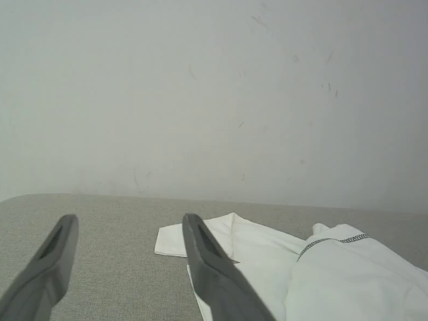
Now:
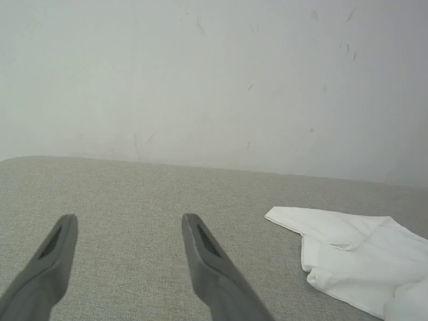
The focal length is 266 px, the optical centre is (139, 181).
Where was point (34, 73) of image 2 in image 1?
[39, 116]
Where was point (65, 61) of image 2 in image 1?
[68, 105]
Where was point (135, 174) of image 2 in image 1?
[137, 210]
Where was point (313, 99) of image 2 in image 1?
[302, 133]
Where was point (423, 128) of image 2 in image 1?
[410, 154]
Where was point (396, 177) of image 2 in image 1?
[389, 202]
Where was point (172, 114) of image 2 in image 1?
[169, 150]
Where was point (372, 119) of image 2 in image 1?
[359, 148]
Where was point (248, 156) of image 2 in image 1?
[245, 187]
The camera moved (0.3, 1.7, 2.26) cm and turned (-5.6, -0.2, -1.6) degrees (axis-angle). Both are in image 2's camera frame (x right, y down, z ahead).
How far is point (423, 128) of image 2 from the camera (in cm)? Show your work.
Same point in image 1: (410, 154)
Lens distortion: too large to triangulate
Estimated depth: about 55.2 cm
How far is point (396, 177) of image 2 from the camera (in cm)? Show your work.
Same point in image 1: (389, 202)
Lens distortion: too large to triangulate
Estimated depth: about 62.6 cm
